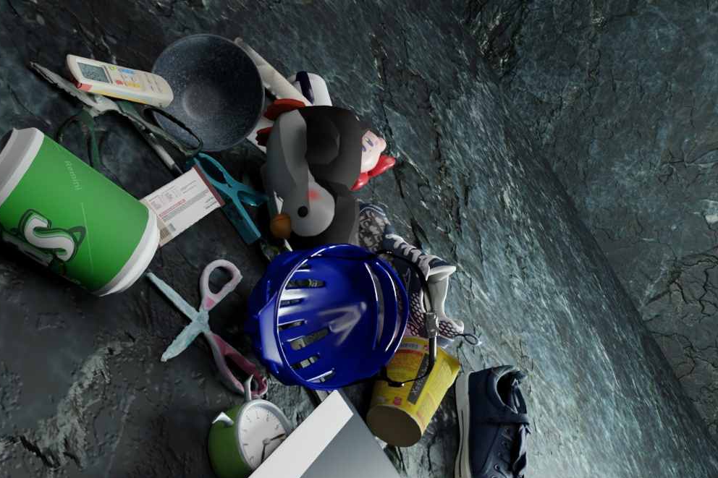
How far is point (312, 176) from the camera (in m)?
0.734
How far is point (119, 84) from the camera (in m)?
0.693
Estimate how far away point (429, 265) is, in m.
0.884
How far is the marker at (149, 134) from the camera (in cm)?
73.5
